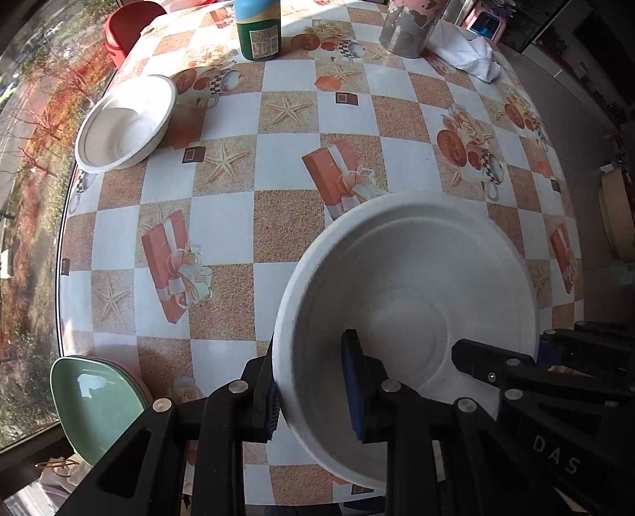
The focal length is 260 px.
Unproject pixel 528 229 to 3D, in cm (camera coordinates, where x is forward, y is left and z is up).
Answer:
(24.1, -26.5, 4.0)

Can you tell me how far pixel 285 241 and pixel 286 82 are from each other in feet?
0.62

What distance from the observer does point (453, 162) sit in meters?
0.24

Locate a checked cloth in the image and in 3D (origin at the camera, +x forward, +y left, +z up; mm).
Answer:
[288,164], at (224, 26, 86)

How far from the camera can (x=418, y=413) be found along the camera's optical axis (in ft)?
0.19

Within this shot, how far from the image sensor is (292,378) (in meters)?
0.09

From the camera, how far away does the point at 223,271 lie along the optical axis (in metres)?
0.21

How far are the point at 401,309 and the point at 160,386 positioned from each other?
0.22 metres

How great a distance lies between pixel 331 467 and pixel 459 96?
0.41 m

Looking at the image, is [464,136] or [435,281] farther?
[464,136]

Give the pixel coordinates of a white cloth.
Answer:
(466, 51)

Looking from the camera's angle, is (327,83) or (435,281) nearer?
(435,281)

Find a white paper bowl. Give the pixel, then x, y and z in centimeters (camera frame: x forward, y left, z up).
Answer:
(126, 122), at (21.0, 22.6, 16.6)

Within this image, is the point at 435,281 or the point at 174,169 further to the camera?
the point at 174,169

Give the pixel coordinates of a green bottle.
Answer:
(258, 24)

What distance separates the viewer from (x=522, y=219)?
0.24 m

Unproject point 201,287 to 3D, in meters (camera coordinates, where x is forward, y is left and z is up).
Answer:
(0.203, 0.099, -0.024)

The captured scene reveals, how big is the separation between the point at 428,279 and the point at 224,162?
7.88 inches

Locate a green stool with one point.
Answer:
[94, 401]

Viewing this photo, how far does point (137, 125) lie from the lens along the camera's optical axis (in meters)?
0.21

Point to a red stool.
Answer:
[127,24]

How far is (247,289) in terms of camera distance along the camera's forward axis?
8.08 inches

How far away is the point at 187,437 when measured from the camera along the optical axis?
0.199 feet
